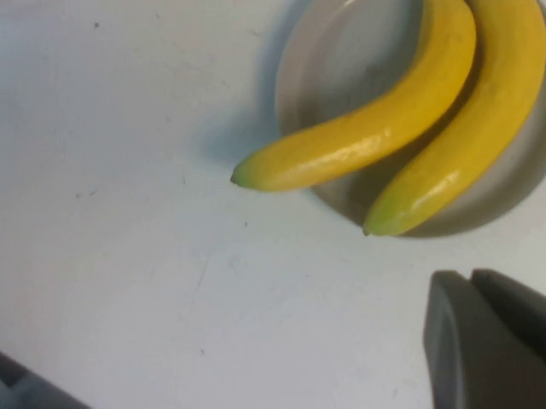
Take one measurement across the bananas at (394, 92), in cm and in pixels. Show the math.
Actual span: about 14.8 cm
Opposite edges: (284, 190), (474, 23)
Span in the image = sqrt((474 - 284)^2 + (190 - 23)^2) = 253 px
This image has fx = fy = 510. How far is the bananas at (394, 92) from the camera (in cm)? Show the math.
Depth = focal length * actual span / span in the image = 510 * 14.8 / 253 = 29.8 cm
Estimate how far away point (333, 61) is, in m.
0.361
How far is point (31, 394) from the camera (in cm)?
37.4
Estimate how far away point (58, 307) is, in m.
0.374
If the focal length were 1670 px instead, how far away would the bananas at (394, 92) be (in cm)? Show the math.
Depth = focal length * actual span / span in the image = 1670 * 14.8 / 253 = 97.7 cm
